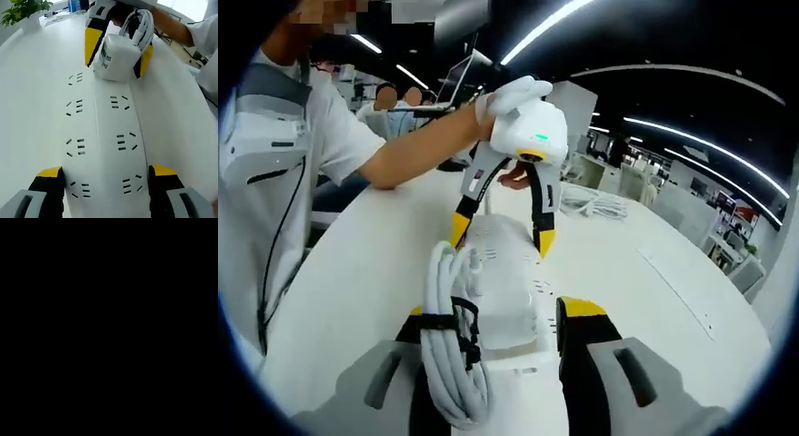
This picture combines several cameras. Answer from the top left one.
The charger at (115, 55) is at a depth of 10.5 cm.
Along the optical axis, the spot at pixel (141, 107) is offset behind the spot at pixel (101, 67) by 2.6 cm.
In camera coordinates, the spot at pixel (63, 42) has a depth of 24.6 cm.
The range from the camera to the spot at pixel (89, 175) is 8.0 cm.
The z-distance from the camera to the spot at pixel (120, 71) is 12.4 cm.
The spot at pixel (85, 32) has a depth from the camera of 9.8 cm.
